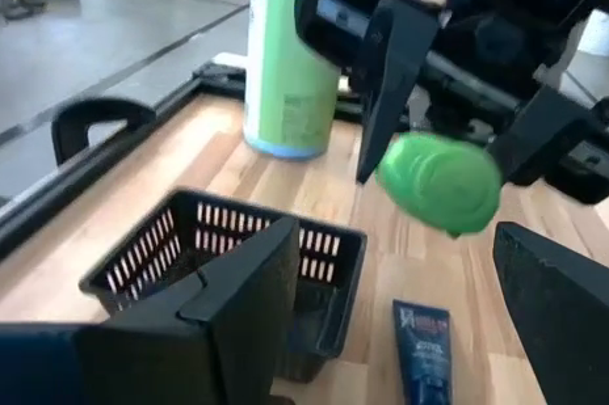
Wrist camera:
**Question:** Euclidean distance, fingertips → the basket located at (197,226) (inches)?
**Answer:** 10.6 inches from the fingertips.

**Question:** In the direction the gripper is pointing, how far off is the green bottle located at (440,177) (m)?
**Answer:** About 0.008 metres along the axis.

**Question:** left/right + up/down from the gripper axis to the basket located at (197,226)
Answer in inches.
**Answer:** Shift 5.5 inches left and 3.9 inches down.

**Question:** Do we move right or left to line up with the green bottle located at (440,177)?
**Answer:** I'd say right.

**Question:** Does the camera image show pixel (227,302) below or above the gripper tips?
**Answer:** In the camera image, pixel (227,302) is below the gripper tips.

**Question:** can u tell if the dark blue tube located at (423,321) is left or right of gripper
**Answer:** I'm going with right.

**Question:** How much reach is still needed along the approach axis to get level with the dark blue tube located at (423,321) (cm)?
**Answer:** Roughly 16.5 centimetres ahead of the tips.

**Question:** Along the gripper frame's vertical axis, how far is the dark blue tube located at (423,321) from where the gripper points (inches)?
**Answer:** Move 6.2 inches down.

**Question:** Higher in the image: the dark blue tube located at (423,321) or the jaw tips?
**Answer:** The jaw tips are higher in the image.

